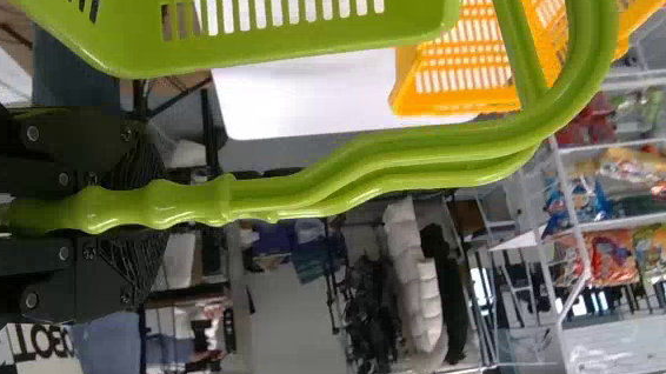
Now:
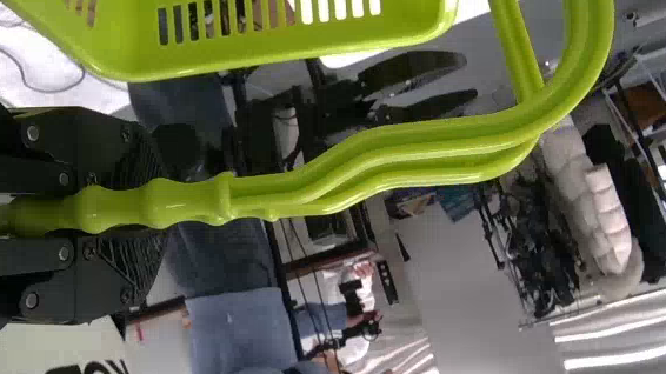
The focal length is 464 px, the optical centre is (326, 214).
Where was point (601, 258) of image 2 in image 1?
[418, 337]
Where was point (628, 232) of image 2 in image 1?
[441, 319]
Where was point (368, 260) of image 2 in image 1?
[220, 304]
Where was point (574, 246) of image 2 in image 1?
[398, 323]
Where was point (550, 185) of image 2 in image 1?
[388, 267]
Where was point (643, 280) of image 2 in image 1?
[445, 361]
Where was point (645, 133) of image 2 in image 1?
[465, 239]
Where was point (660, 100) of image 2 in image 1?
[480, 216]
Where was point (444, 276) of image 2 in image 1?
[283, 334]
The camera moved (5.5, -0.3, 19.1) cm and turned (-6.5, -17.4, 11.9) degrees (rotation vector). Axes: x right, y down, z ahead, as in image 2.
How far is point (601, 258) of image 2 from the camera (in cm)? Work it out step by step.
Same point in image 1: (418, 337)
Lens distortion: small
Corrected for the turn = (418, 337) rotated by (6.5, 17.4, -11.9) degrees = (596, 254)
Shift in x = 596 - 601 = -5 px, too small to triangulate
Depth by eye ≈ 300.4 cm
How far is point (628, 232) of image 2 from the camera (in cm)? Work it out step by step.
Same point in image 1: (441, 319)
Lens distortion: small
Corrected for the turn = (441, 319) rotated by (6.5, 17.4, -11.9) degrees = (621, 231)
Shift in x = 621 - 628 = -7 px, too small to triangulate
Depth by eye ≈ 284.9 cm
